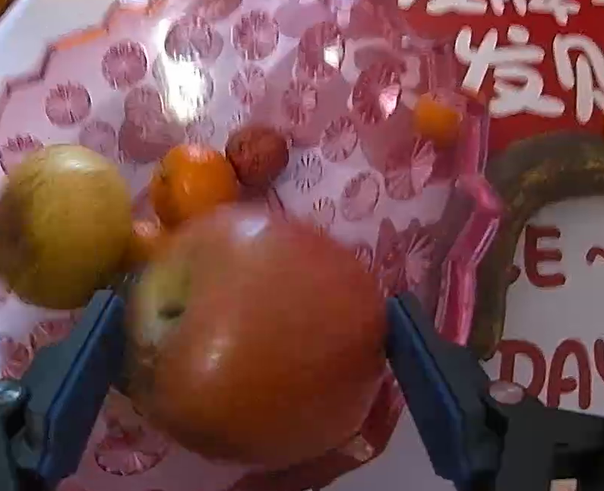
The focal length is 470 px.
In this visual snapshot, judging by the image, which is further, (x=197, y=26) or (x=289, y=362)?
(x=197, y=26)

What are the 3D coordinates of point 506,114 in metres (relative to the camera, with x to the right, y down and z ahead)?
(0.118, -0.070, 0.239)

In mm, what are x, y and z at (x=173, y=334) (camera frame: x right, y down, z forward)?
(-29, 21, 102)

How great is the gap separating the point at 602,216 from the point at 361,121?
13.6 cm

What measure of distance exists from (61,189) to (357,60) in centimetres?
14.6

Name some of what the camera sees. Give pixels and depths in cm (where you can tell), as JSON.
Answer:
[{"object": "small red fruit", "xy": [257, 155], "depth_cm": 22.3}, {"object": "dark banana", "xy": [549, 185], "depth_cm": 19.1}, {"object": "yellow pear", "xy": [59, 227], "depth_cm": 16.0}, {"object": "red apple", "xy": [260, 334], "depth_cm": 9.9}, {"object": "pink glass fruit plate", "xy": [71, 64]}]

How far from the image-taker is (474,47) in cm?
26.5

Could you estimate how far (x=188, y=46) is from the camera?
9.90 inches

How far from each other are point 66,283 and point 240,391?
0.109 metres

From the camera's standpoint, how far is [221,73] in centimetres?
25.4

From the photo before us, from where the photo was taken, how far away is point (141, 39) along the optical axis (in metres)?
0.251

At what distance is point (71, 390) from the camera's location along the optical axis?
3.10 inches

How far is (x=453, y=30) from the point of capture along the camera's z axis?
0.275 meters

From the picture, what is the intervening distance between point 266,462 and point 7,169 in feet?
0.736

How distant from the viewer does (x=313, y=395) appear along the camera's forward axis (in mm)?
103

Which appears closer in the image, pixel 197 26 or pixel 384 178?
pixel 384 178

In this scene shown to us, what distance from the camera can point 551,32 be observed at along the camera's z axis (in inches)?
10.20

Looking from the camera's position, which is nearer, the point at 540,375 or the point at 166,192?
the point at 540,375
